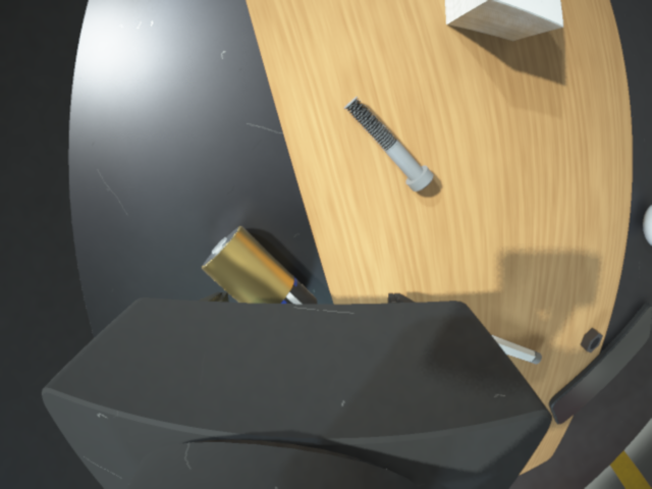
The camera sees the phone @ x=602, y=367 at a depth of 0.21 m.
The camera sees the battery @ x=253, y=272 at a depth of 0.13 m.
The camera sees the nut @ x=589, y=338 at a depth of 0.19 m.
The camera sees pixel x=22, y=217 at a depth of 0.28 m.
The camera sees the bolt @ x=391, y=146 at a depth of 0.13 m.
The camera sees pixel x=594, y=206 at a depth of 0.15 m.
